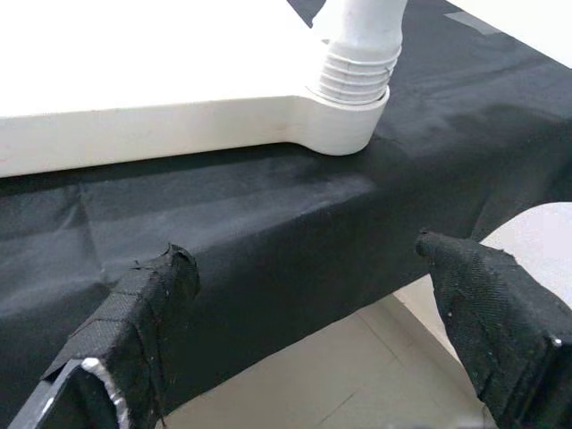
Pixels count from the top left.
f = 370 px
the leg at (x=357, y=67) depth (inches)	7.8
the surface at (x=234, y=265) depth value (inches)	7.7
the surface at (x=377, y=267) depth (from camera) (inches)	11.2
